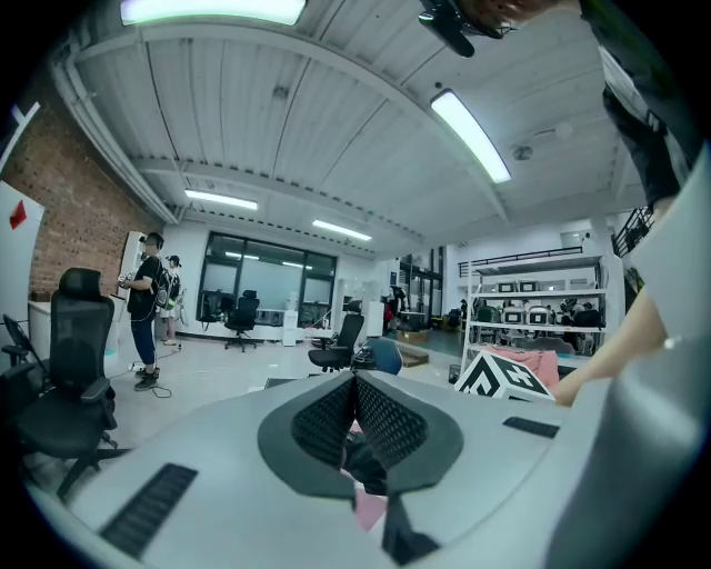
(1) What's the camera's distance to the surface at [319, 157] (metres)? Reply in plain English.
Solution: From where the picture was taken, the surface at [319, 157] is about 1.82 m away.
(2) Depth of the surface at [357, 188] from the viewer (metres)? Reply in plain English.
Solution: The camera sees the surface at [357, 188] at a depth of 2.42 m.
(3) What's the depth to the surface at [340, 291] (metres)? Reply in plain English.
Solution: From the lens, the surface at [340, 291] is about 4.69 m away.
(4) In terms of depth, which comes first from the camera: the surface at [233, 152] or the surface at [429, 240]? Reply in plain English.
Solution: Between the surface at [233, 152] and the surface at [429, 240], the one more in the foreground is the surface at [233, 152].
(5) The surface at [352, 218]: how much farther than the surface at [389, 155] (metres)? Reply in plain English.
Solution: Relative to the surface at [389, 155], the surface at [352, 218] is further back by 1.25 m.
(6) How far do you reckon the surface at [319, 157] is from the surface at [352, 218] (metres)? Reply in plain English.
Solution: Taking depth into account, the surface at [319, 157] and the surface at [352, 218] are 1.27 m apart.
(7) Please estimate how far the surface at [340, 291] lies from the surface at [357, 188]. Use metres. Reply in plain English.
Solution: The estimated distance from the surface at [357, 188] to the surface at [340, 291] is 2.87 m.
